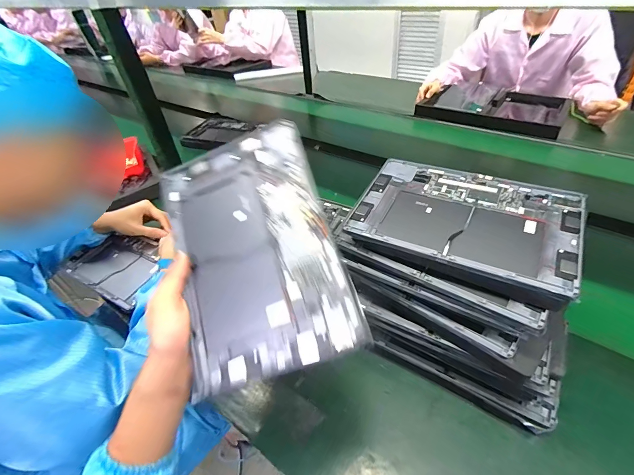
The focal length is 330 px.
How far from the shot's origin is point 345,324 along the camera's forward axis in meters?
0.30

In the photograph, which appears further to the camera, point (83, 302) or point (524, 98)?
point (83, 302)

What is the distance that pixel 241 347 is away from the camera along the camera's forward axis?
0.32 meters

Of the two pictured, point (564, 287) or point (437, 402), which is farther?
point (437, 402)

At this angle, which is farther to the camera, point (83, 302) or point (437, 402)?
point (83, 302)

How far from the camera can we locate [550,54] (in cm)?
117.3

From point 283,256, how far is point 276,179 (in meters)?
0.09

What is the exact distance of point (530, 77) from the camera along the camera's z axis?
125.1 cm

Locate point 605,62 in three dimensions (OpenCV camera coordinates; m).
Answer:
(0.950, -0.577, 1.062)

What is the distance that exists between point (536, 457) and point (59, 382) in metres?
0.56

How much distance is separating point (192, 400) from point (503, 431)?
14.92 inches

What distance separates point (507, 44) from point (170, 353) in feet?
4.96

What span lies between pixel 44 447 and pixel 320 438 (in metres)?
0.32

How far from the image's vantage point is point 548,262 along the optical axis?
1.111ft

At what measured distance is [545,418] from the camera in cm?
38.5

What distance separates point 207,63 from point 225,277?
6.483 feet

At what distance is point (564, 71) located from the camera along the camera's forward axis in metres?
1.21

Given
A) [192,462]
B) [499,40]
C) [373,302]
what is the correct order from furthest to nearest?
[499,40]
[192,462]
[373,302]

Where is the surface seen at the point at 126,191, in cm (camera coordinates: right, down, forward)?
(-52.7, -12.8, 91.2)

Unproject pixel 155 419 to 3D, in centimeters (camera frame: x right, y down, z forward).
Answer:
(-16.1, 18.2, 32.5)

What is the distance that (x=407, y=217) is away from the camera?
1.380 ft

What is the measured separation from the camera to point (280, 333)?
31.0cm

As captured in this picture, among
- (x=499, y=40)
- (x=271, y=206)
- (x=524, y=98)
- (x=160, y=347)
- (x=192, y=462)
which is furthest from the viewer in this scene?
(x=499, y=40)
